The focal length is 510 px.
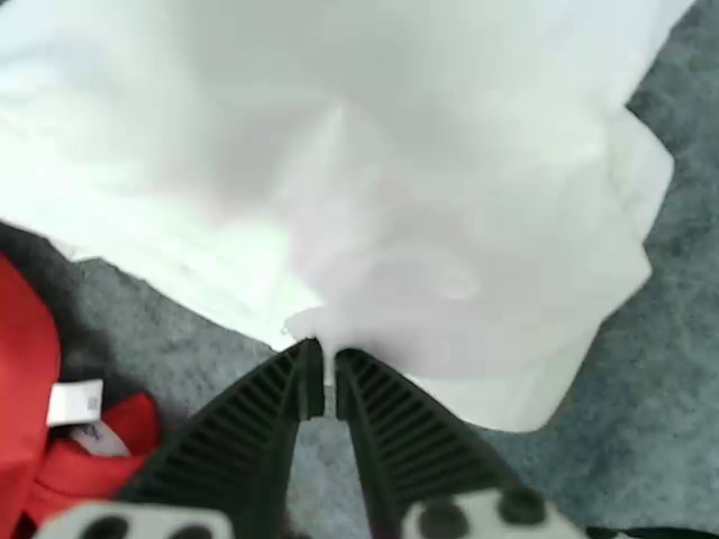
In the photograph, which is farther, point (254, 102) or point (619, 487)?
point (619, 487)

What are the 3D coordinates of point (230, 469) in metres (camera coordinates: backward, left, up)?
(-0.087, 0.022, -0.034)

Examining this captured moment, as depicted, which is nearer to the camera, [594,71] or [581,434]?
[594,71]

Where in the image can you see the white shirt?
[393, 168]

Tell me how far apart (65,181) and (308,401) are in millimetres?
82

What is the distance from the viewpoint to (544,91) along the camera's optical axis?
14.3 centimetres

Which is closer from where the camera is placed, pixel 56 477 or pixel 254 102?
pixel 254 102

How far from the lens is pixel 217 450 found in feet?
0.296

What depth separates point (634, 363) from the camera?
0.184 m

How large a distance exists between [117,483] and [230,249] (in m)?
0.094

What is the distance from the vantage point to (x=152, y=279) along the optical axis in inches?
6.40

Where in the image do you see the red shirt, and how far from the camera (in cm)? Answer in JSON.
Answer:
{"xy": [34, 427], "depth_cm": 16.0}

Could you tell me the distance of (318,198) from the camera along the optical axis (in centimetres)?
14.1

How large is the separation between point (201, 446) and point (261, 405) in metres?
0.016

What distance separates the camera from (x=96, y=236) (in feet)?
0.472

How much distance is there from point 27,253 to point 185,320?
0.192ft

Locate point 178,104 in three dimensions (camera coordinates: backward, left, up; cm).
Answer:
(-12.6, 4.5, 4.1)

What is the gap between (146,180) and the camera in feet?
0.430

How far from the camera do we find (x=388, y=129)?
138 mm
